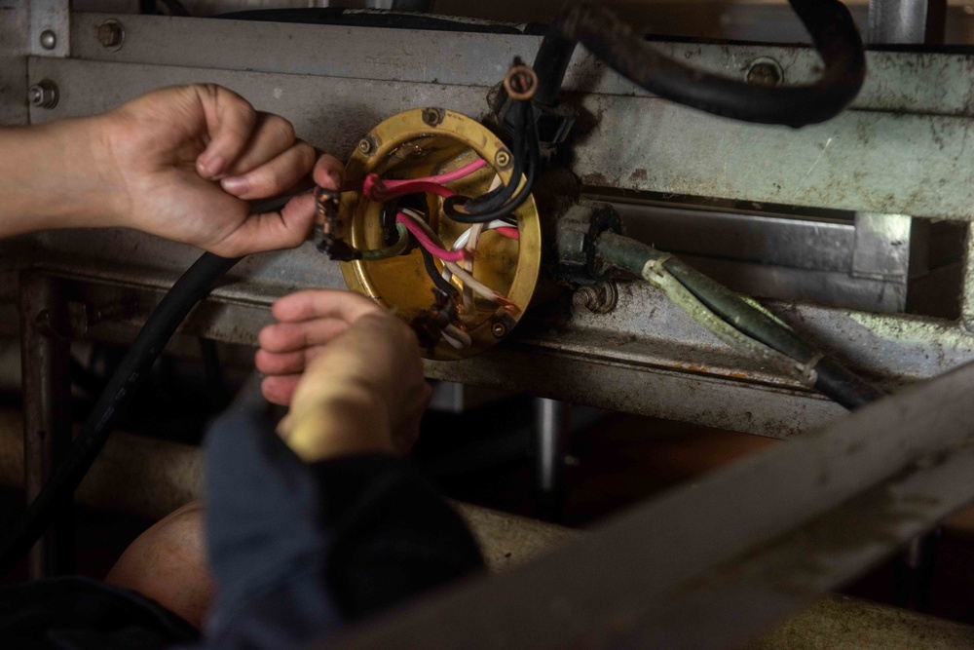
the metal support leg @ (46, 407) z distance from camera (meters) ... 1.01
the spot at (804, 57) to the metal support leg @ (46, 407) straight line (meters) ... 0.56
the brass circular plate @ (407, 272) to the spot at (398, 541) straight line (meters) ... 0.33
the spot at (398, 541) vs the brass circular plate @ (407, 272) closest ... spot at (398, 541)
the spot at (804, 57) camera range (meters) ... 0.75
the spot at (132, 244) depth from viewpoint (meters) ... 0.95
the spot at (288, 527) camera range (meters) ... 0.52
